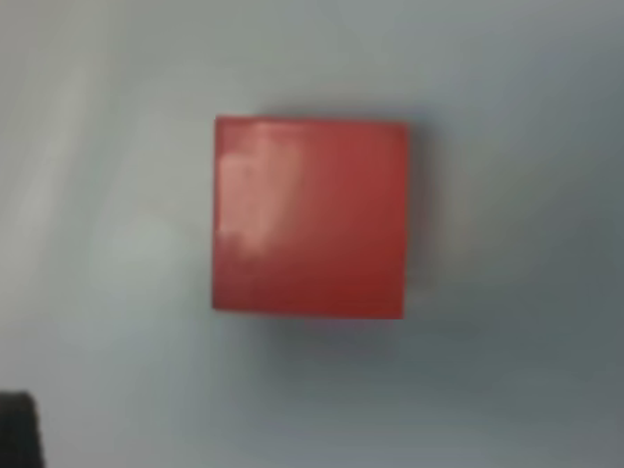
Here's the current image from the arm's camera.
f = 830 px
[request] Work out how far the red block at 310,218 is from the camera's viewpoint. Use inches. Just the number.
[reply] 6.8
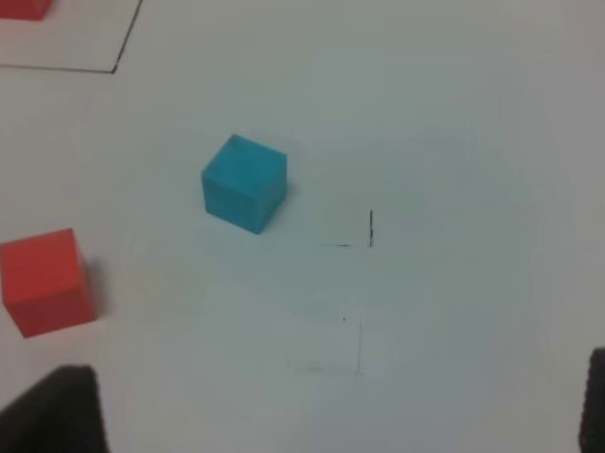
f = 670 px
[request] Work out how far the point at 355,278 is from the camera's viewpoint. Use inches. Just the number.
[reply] 16.6
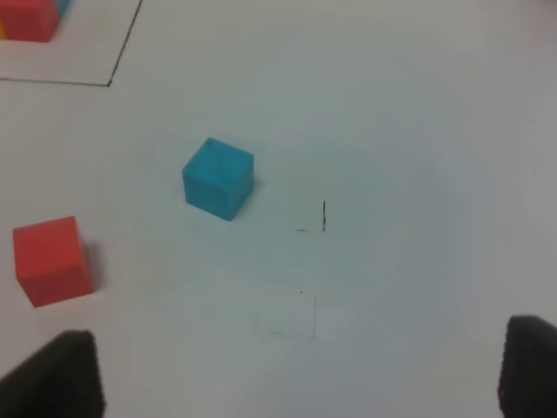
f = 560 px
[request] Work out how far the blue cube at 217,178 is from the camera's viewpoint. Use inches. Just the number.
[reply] 16.4
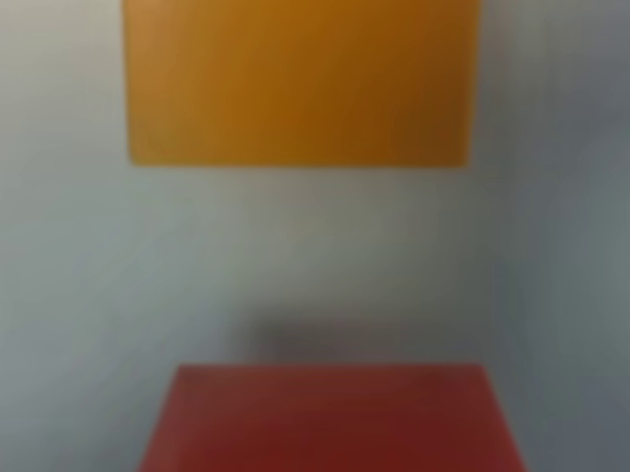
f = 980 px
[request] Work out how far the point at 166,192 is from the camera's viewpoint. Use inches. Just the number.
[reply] 6.2
